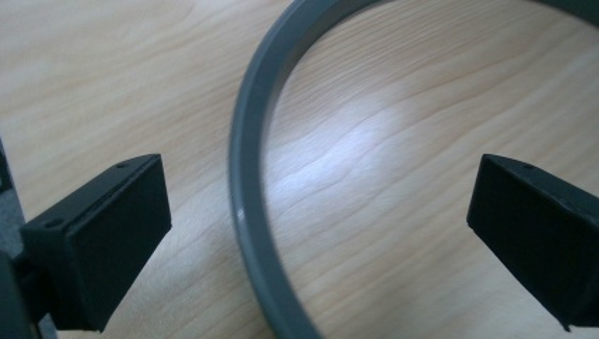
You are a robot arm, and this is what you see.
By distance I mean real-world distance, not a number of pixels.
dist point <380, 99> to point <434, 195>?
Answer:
Close to 54 millimeters.
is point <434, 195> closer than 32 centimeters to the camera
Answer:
Yes.
